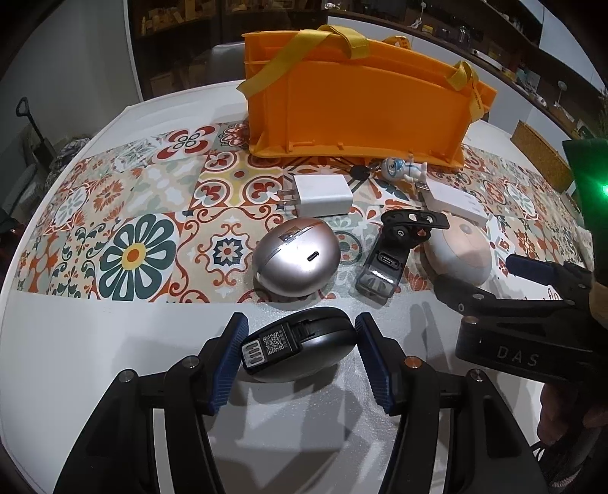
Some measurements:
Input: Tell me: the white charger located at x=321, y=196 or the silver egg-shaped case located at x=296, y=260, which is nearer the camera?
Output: the silver egg-shaped case
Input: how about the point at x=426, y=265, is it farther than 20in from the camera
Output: no
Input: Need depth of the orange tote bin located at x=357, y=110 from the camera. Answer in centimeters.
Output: approximately 20.1cm
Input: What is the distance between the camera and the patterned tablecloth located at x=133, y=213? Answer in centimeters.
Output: approximately 19.9cm
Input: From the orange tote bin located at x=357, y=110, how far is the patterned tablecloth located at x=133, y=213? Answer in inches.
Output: approximately 10.2in
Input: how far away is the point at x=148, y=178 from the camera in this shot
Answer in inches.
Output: approximately 9.1in
